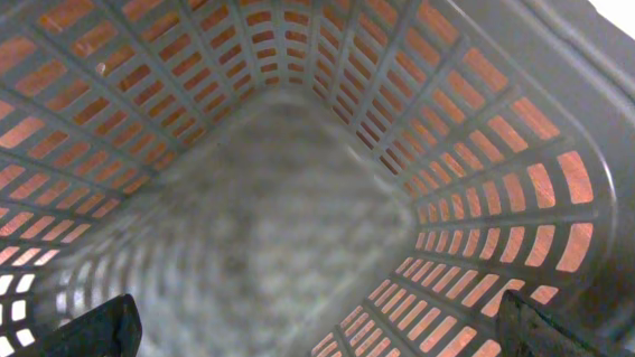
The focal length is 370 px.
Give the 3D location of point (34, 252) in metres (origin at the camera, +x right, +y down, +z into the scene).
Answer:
(-0.253, 0.066, 0.324)

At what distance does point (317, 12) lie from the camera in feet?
0.924

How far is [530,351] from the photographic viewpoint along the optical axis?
0.078m

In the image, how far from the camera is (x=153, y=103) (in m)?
0.293

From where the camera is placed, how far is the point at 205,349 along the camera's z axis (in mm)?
355

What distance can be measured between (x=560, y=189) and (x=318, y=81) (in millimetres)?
247

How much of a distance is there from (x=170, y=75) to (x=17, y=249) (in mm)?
199

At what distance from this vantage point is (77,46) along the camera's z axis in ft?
0.687

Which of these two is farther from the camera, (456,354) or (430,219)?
(430,219)

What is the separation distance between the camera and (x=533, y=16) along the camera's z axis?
0.145 m

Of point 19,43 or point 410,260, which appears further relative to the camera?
point 410,260

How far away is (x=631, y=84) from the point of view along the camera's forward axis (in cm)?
13.5

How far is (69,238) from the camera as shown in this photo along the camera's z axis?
0.350 metres

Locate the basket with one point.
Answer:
[544, 150]

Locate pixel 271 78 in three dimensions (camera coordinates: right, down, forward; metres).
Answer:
(-0.048, -0.104, 0.382)

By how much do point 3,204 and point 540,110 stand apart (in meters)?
0.346

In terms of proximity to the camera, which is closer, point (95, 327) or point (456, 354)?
point (95, 327)

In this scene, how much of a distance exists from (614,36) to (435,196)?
0.668 feet
